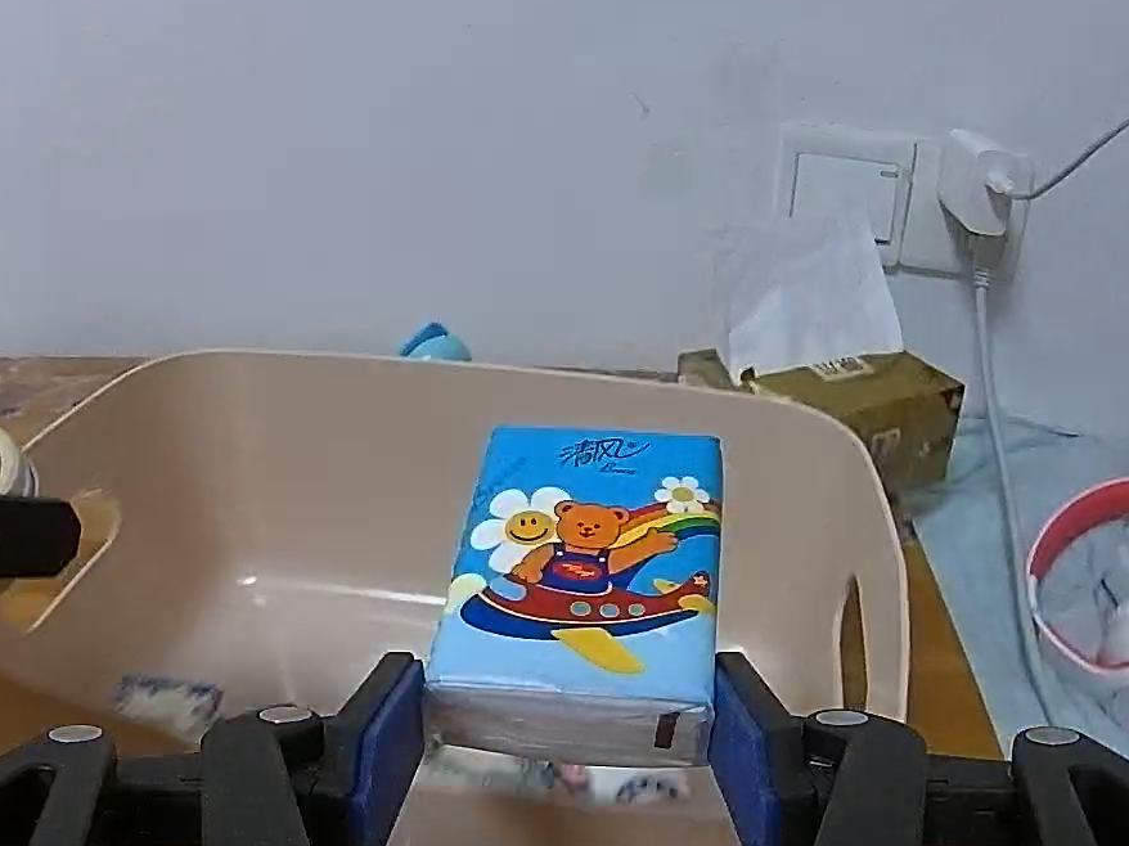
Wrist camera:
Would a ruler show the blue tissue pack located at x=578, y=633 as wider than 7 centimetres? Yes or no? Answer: no
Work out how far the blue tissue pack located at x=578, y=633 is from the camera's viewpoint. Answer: The camera is 14.2 centimetres from the blue tissue pack located at x=578, y=633.
